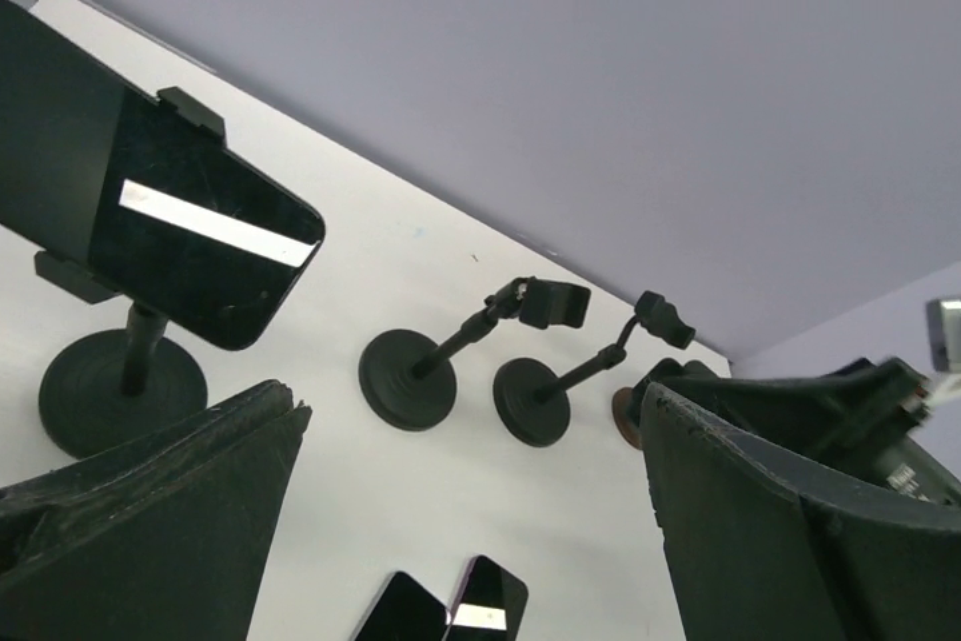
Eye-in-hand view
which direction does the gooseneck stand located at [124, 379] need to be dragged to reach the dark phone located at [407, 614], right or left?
Right.
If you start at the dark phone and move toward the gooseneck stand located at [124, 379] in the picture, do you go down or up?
Up.
